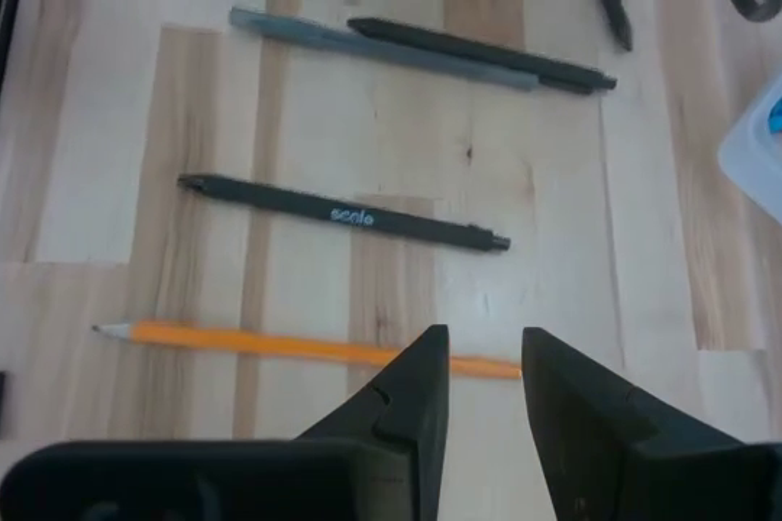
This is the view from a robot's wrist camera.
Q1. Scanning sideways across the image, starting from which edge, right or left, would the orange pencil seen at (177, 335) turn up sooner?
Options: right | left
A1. left

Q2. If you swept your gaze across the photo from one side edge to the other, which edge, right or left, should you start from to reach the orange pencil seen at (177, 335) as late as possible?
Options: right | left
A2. right

